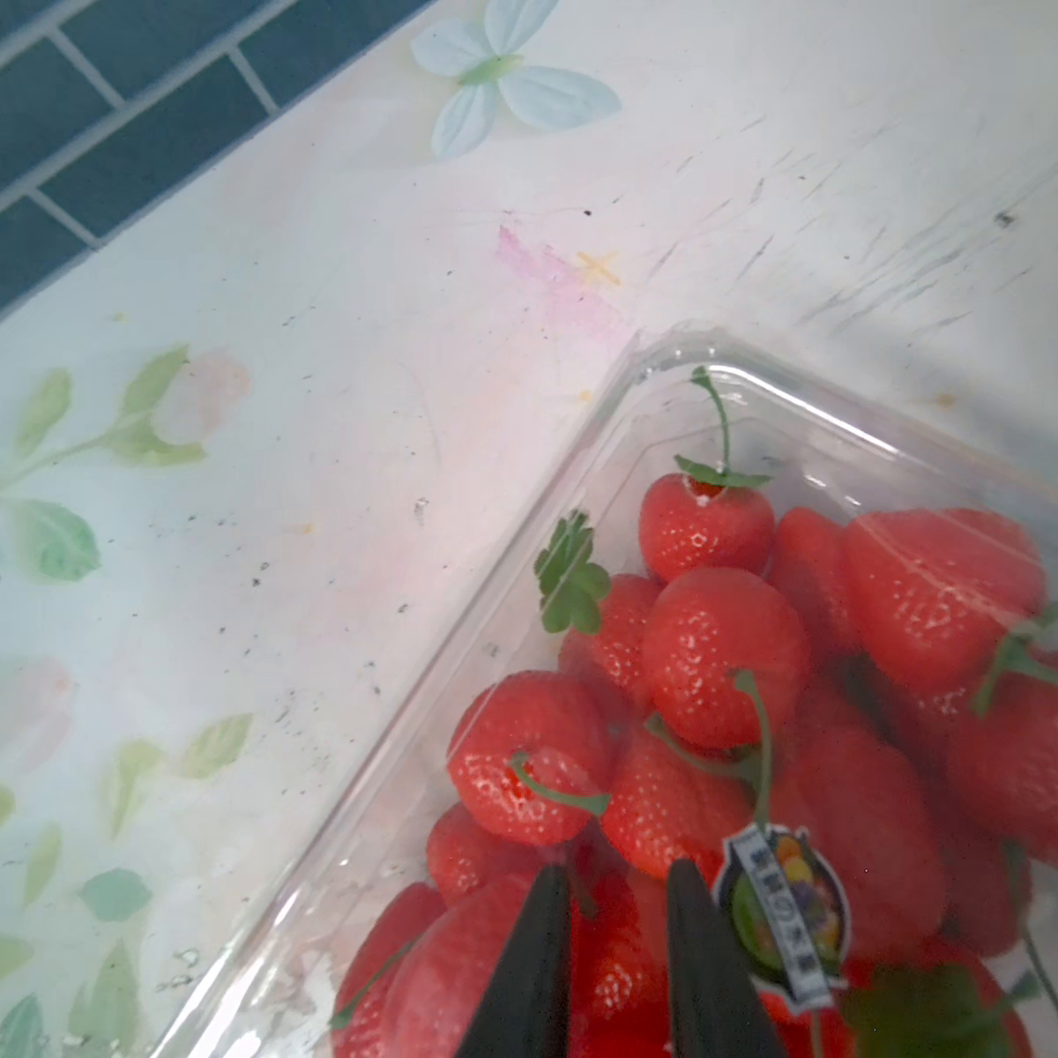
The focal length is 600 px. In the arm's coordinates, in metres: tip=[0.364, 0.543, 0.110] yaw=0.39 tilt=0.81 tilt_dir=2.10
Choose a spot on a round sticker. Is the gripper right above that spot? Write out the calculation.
Round sticker: at (786, 916)
Going straight down, the gripper lands at: (631, 854)
Error right in the image ≈ 0.028 m
Error up in the image ≈ -0.003 m
Image right, in the arm's axes = (cos(yaw), sin(yaw)) = (cos(0.39), sin(0.39)) = (0.925, 0.380)
Image up, in the arm's axes = (-sin(yaw), cos(yaw)) = (-0.380, 0.925)
Move = error right · image right + error up · image up = 0.028 · (0.925, 0.380) + (-0.003) · (-0.380, 0.925) = (0.027, 0.008) m
Goal = tip + move = (0.364, 0.543) + (0.027, 0.008) = (0.391, 0.551) m
Length of the move = √(0.027² + 0.008²) = 0.028 m
Lined up (within 0.02 m)? 0.028 ≥ 0.02, so no
